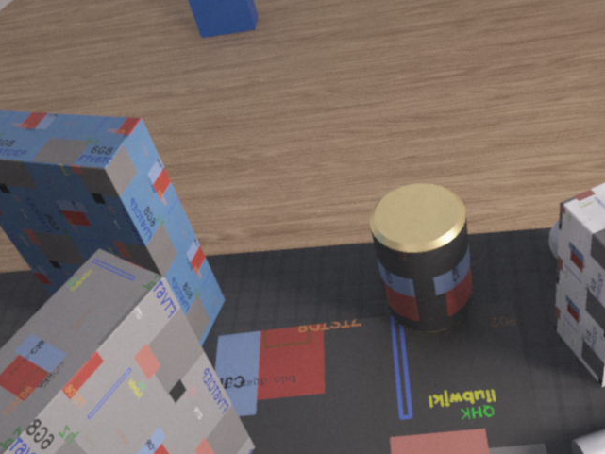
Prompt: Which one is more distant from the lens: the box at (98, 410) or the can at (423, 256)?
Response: The can

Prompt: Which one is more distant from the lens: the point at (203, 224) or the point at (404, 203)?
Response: The point at (203, 224)

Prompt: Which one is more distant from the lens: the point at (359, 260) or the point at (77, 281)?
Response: The point at (359, 260)

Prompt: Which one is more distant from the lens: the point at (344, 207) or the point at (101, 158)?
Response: The point at (344, 207)

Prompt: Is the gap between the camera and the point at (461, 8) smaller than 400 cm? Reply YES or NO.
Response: YES

